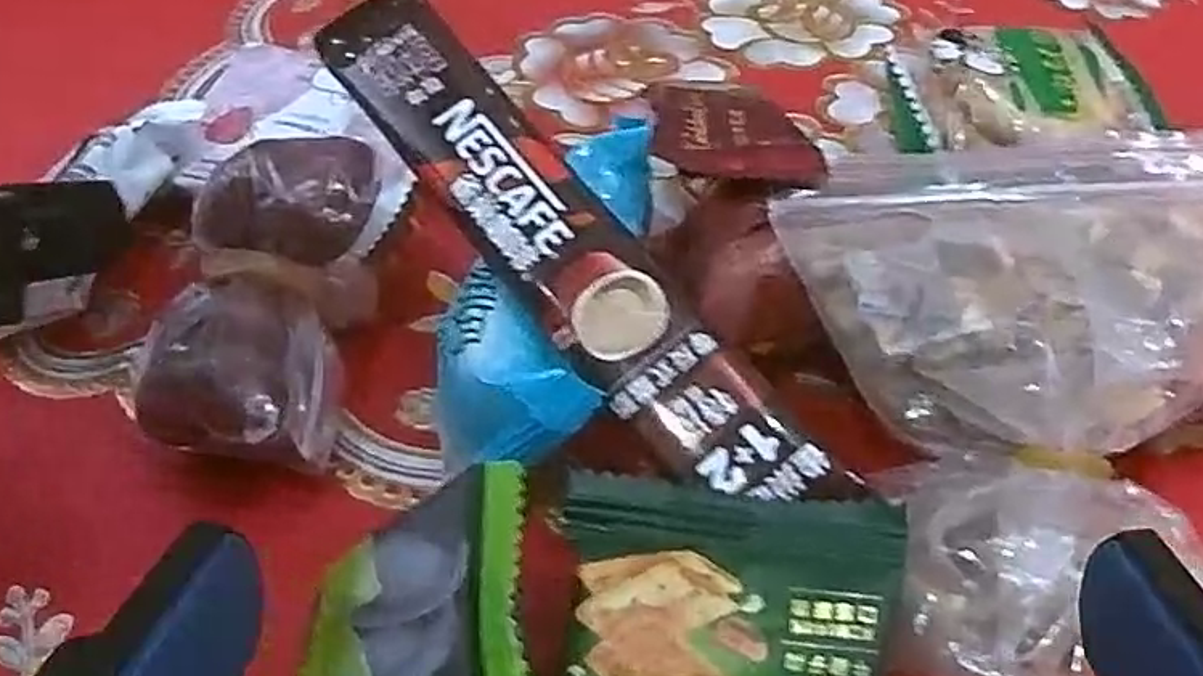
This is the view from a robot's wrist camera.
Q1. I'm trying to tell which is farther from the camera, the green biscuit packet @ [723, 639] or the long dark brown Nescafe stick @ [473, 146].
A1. The long dark brown Nescafe stick is further.

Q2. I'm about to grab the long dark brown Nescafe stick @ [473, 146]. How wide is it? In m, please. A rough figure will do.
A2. It's about 0.02 meters across.

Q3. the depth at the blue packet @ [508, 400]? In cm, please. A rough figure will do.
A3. It's roughly 16 centimeters from the lens.

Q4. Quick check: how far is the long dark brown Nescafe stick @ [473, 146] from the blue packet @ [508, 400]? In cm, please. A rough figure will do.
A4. Looks like 5 centimeters.

